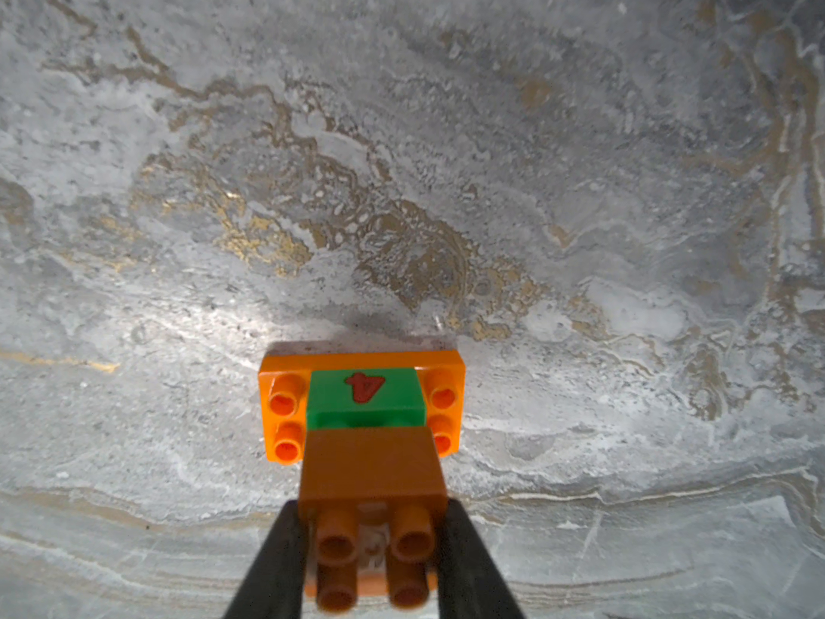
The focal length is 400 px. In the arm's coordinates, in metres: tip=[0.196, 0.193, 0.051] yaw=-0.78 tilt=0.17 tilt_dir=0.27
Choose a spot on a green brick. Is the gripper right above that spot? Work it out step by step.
Green brick: at (366, 400)
Going straight down, the gripper lands at: (378, 524)
Offset right in the picture ≈ -0.001 m
Offset up in the picture ≈ 0.019 m
Picture right, in the arm's axes = (cos(yaw), sin(yaw)) = (cos(-0.78), sin(-0.78)) = (0.711, -0.703)
Picture up, in the arm's axes = (-sin(yaw), cos(yaw)) = (0.703, 0.711)
Move = offset right · picture right + offset up · picture up = -0.001 · (0.711, -0.703) + 0.019 · (0.703, 0.711) = (0.013, 0.014) m
New position = tip + move = (0.196, 0.193) + (0.013, 0.014) = (0.209, 0.207) m
Distance to move = √(0.013² + 0.014²) = 0.019 m
Lined up (within 0.02 m)? 0.019 < 0.02, so yes
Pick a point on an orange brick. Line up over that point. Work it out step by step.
Orange brick: at (372, 465)
Going straight down, the gripper lands at: (378, 524)
Offset right in the picture ≈ -0.001 m
Offset up in the picture ≈ 0.017 m
Picture right, in the arm's axes = (cos(yaw), sin(yaw)) = (cos(-0.78), sin(-0.78)) = (0.711, -0.703)
Picture up, in the arm's axes = (-sin(yaw), cos(yaw)) = (0.703, 0.711)
Move = offset right · picture right + offset up · picture up = -0.001 · (0.711, -0.703) + 0.017 · (0.703, 0.711) = (0.011, 0.013) m
New position = tip + move = (0.196, 0.193) + (0.011, 0.013) = (0.207, 0.206) m
Distance to move = √(0.011² + 0.013²) = 0.017 m
Lined up to begin with (within 0.02 m)? 0.017 < 0.02, so yes
